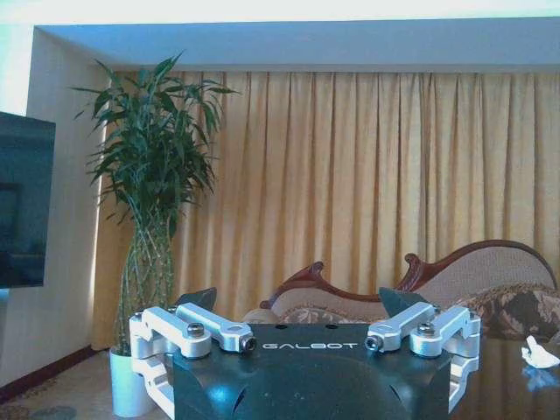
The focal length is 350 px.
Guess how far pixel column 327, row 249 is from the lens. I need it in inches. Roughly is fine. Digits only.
104
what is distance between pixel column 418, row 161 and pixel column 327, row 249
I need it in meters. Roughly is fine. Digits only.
0.95
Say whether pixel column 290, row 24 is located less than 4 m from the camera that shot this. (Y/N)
Y
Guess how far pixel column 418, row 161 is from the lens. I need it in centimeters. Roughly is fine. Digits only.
256
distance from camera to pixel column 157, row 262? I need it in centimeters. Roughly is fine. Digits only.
213
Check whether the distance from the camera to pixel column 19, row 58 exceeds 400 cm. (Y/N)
N
